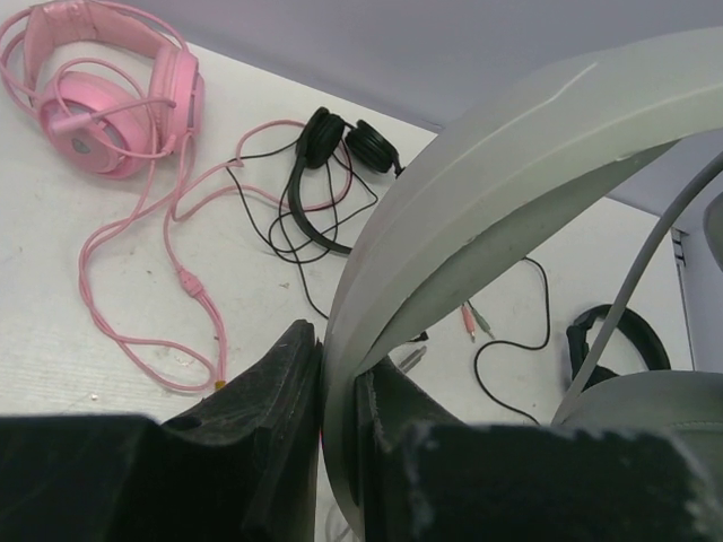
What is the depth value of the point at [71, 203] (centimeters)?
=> 48.1
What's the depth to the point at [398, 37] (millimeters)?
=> 573
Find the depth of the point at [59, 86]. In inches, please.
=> 16.4
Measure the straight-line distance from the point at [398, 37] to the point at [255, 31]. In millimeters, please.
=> 173
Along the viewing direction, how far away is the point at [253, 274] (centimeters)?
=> 53.1
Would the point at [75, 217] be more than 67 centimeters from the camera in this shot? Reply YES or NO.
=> NO
